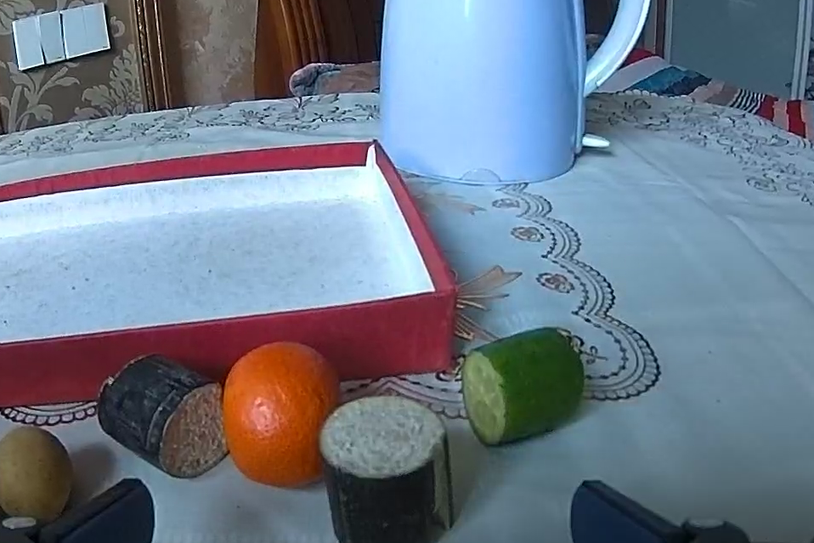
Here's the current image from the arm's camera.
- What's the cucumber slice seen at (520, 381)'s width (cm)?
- 4.1 centimeters
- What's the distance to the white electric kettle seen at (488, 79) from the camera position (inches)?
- 15.7 inches
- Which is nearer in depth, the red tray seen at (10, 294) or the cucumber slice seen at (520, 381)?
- The cucumber slice
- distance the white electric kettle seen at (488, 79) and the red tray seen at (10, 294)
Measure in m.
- 0.327 meters
